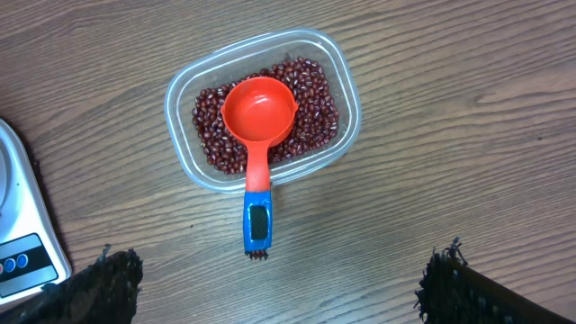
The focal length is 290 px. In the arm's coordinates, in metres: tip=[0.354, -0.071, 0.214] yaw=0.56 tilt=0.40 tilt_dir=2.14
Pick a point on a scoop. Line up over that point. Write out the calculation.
Scoop: pixel (258, 111)
Spot straight below the gripper: (287, 188)
Error right in the image ≈ -0.026 m
Error up in the image ≈ 0.077 m
Image right, in the arm's axes = (cos(yaw), sin(yaw)) = (cos(0.56), sin(0.56)) = (0.847, 0.531)
Image up, in the arm's axes = (-sin(yaw), cos(yaw)) = (-0.531, 0.847)
Move = error right · image right + error up · image up = -0.026 · (0.847, 0.531) + 0.077 · (-0.531, 0.847) = (-0.063, 0.051) m
Goal = tip + move = (0.354, -0.071) + (-0.063, 0.051) = (0.291, -0.020) m
Length of the move = √((-0.063)² + 0.051²) = 0.081 m
Lined up already (within 0.02 m)? 0.081 ≥ 0.02, so no
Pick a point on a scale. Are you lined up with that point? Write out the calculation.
Scale: pixel (34, 265)
Spot straight below the gripper: (287, 188)
Error right in the image ≈ -0.269 m
Error up in the image ≈ -0.084 m
Image right, in the arm's axes = (cos(yaw), sin(yaw)) = (cos(0.56), sin(0.56)) = (0.847, 0.531)
Image up, in the arm's axes = (-sin(yaw), cos(yaw)) = (-0.531, 0.847)
Move = error right · image right + error up · image up = -0.269 · (0.847, 0.531) + (-0.084) · (-0.531, 0.847) = (-0.183, -0.214) m
Goal = tip + move = (0.354, -0.071) + (-0.183, -0.214) = (0.171, -0.285) m
Length of the move = √((-0.183)² + (-0.214)²) = 0.282 m
Lined up (within 0.02 m)? 0.282 ≥ 0.02, so no
